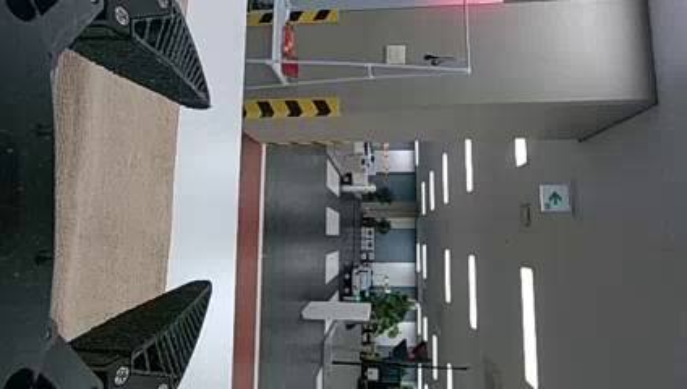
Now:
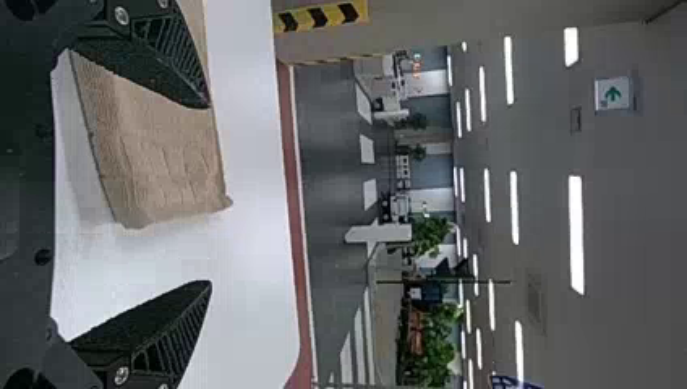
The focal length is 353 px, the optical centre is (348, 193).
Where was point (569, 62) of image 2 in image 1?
[519, 163]
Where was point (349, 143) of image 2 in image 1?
[314, 215]
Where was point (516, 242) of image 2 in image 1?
[473, 326]
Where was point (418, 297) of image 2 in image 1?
[375, 378]
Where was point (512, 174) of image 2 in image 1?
[471, 258]
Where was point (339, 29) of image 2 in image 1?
[312, 120]
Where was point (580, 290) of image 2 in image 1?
[534, 386]
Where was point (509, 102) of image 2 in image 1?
[468, 190]
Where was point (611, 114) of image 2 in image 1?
[554, 216]
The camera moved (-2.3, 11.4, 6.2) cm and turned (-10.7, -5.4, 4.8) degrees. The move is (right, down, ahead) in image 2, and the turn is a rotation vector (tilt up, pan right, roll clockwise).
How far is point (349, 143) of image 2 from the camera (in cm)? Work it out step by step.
Same point in image 1: (314, 215)
Lens distortion: small
Corrected for the turn = (314, 215) rotated by (10.7, 5.4, -4.8) degrees = (347, 150)
Parallax in y = 150 - 143 = 7 px, too small to triangulate
Estimated depth: about 563.4 cm
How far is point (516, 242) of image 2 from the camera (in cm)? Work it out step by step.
Same point in image 1: (473, 326)
Lens distortion: small
Corrected for the turn = (473, 326) rotated by (10.7, 5.4, -4.8) degrees = (513, 247)
Parallax in y = 247 - 242 = 5 px, too small to triangulate
Estimated depth: about 604.6 cm
